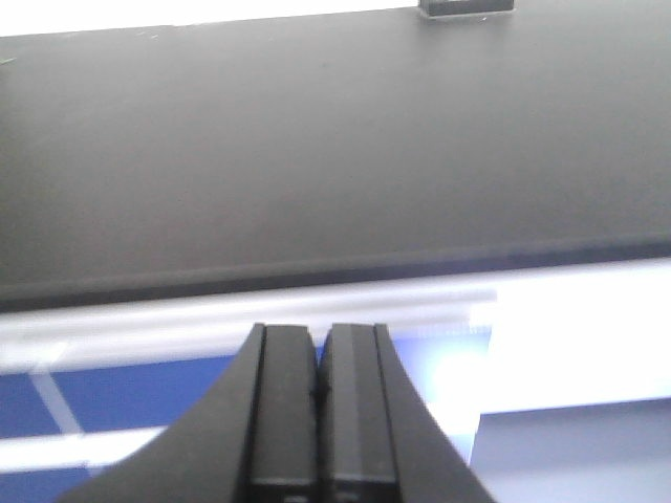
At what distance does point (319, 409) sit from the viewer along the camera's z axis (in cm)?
9.2

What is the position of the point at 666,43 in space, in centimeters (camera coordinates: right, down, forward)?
(44.2, -23.8, 67.1)

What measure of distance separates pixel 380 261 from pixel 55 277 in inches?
8.67

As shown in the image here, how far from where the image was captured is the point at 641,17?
787 millimetres

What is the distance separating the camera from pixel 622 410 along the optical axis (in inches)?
52.39

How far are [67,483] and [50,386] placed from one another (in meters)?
0.143

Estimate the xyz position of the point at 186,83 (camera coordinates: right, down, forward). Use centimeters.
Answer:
(-17.9, -18.9, 67.8)

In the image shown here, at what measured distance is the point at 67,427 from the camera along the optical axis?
1.538 ft

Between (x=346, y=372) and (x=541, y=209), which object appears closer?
(x=346, y=372)

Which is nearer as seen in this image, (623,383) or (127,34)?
(127,34)

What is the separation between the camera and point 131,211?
16.00 inches

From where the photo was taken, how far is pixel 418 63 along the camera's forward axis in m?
0.677

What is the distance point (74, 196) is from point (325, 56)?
0.430m

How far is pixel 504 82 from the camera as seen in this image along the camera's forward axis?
0.591 m

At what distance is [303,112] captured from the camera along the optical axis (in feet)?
1.846

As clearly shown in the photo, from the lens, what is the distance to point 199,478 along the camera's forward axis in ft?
0.220

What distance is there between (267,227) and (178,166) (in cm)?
14.9

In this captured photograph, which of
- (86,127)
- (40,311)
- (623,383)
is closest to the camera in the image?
(40,311)

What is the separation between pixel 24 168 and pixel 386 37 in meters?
0.549

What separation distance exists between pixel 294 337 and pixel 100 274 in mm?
279

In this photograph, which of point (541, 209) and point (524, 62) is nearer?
point (541, 209)

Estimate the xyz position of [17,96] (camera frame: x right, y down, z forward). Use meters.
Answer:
(-0.390, -0.167, 0.664)

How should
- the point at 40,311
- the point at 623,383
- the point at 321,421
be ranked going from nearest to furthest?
the point at 321,421 → the point at 40,311 → the point at 623,383
